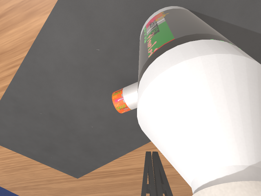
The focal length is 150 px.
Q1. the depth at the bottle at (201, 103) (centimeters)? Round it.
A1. 6 cm

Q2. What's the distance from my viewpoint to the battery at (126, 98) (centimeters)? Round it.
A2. 20 cm

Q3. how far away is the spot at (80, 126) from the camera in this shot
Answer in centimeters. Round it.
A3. 29 cm

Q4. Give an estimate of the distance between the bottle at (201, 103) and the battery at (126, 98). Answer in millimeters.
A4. 146 mm

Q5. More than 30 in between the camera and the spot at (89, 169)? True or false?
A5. false

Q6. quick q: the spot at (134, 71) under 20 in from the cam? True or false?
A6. true

